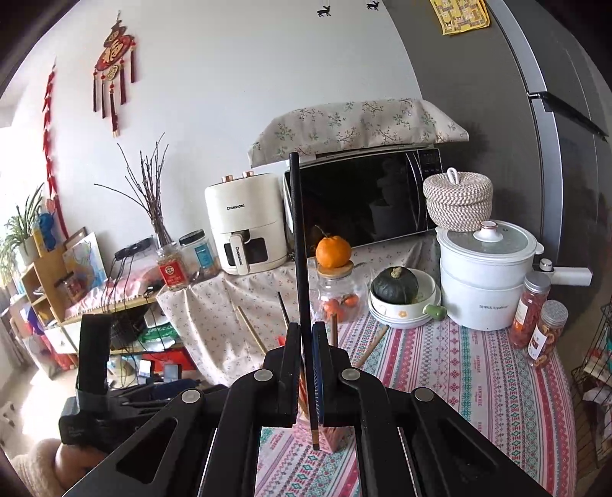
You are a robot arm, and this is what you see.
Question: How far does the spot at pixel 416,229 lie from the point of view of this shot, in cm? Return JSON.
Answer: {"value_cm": 62.7}

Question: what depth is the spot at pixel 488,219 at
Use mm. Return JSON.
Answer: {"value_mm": 394}

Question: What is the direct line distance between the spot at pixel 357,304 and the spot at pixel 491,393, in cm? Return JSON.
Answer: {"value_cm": 38.8}

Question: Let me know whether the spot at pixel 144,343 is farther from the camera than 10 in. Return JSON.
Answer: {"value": true}

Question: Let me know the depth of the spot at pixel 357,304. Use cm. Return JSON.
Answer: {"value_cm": 58.3}

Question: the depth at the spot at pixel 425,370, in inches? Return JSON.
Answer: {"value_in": 14.2}

